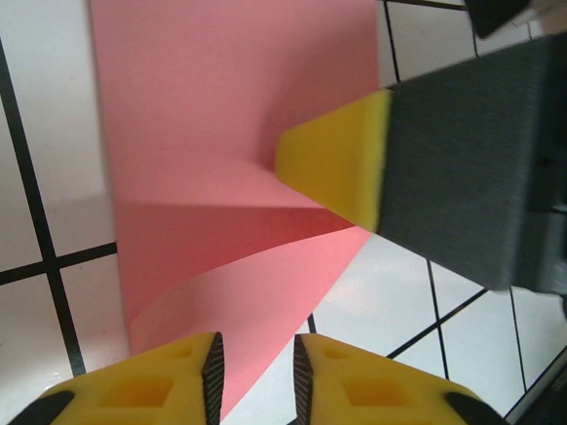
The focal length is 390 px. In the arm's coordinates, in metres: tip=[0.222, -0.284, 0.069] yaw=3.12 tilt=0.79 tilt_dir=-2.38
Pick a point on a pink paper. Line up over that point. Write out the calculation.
Pink paper: at (214, 61)
Spot straight below the gripper: (165, 311)
Offset right in the image ≈ 0.019 m
Offset up in the image ≈ 0.098 m
Image right, in the arm's axes = (cos(yaw), sin(yaw)) = (cos(3.12), sin(3.12)) = (-1.000, 0.022)
Image up, in the arm's axes = (-sin(yaw), cos(yaw)) = (-0.022, -1.000)
Move = offset right × image right + offset up × image up = 0.019 × (-1.000, 0.022) + 0.098 × (-0.022, -1.000) = (-0.021, -0.098) m
New position = tip + move = (0.222, -0.284) + (-0.021, -0.098) = (0.201, -0.382) m
Length of the move = √((-0.021)² + (-0.098)²) = 0.100 m
Lined up already (within 0.02 m)? 0.100 ≥ 0.02, so no
